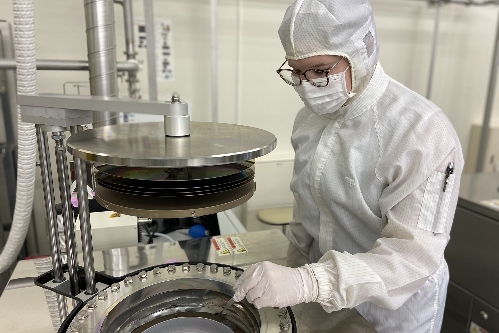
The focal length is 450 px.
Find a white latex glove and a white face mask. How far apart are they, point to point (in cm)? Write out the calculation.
White latex glove: pixel (276, 285), depth: about 82.4 cm
White face mask: pixel (324, 94), depth: about 98.5 cm
Gap in the image plane: about 39.5 cm
Depth gap = 98.5 - 82.4 = 16.1 cm
Total distance = sqrt(gap in the image plane^2 + depth gap^2) = sqrt(39.5^2 + 16.1^2) = 42.7 cm
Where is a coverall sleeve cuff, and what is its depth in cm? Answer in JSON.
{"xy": [328, 286], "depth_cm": 84.2}
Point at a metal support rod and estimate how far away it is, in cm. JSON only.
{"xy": [51, 215], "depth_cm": 83.8}
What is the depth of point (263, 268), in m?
0.848
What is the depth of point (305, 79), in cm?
99.0
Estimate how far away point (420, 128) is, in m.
0.904
